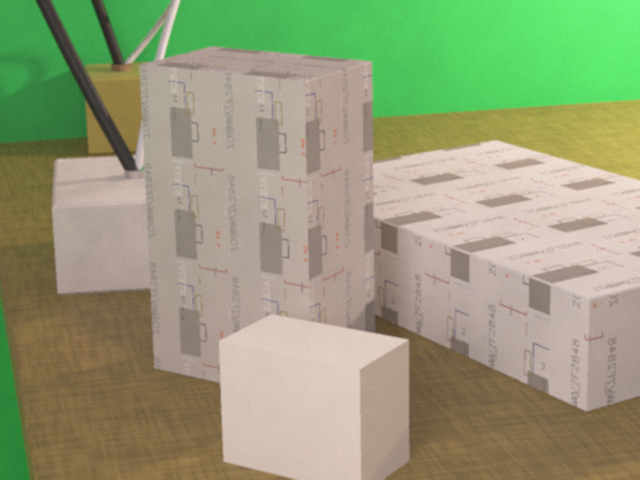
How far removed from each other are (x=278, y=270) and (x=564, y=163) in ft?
0.975

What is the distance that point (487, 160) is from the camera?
1.049 meters

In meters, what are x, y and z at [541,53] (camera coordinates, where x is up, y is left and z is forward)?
(0.165, -0.196, 1.477)

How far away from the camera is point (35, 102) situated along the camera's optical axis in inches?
54.56

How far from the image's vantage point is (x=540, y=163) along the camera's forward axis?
103.9 centimetres

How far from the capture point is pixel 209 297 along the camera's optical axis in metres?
0.832

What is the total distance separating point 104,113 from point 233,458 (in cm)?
33.9

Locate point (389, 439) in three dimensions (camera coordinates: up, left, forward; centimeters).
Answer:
(-8.7, -3.0, 72.7)

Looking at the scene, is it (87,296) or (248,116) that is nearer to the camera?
(248,116)

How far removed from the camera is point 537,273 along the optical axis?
819 millimetres

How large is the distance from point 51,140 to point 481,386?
2.157 feet

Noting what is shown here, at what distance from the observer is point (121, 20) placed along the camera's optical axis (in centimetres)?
138.4

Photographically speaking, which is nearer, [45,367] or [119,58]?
[45,367]

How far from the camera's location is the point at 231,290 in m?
0.823

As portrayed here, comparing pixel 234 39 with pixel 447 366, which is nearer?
pixel 447 366

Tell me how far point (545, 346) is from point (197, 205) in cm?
18.4

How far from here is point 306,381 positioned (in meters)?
0.713
